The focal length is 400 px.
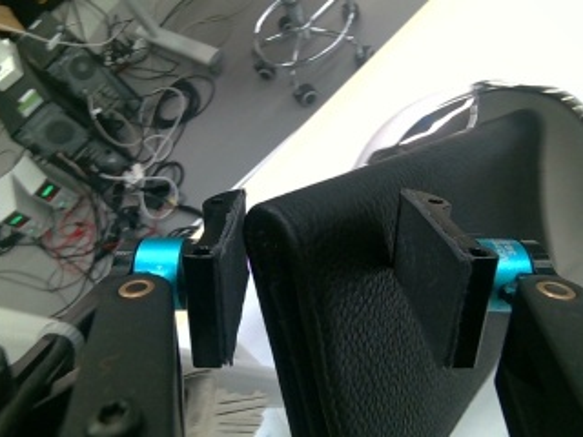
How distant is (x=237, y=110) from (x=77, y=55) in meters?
0.545

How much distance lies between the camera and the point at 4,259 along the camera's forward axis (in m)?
1.477

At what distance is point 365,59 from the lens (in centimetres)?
118.4

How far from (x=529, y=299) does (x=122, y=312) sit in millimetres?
70

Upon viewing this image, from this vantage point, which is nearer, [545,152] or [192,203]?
[545,152]

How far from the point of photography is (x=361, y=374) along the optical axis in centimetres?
10.8

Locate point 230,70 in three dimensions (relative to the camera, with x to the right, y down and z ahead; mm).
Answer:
(-217, -528, 1403)

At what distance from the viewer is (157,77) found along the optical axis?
153.9cm

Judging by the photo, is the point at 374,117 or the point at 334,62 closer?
the point at 374,117

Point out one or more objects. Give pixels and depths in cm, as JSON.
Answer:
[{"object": "case", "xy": [339, 363], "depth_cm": 10.2}]

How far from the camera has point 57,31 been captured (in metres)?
1.296

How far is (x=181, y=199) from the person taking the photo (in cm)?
125.0

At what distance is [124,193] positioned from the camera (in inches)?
52.69

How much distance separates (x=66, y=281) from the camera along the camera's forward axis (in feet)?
4.319

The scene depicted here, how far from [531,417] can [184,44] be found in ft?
5.257

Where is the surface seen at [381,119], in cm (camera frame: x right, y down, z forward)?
(8.0, -8.9, 35.4)

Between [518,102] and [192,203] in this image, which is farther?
[192,203]
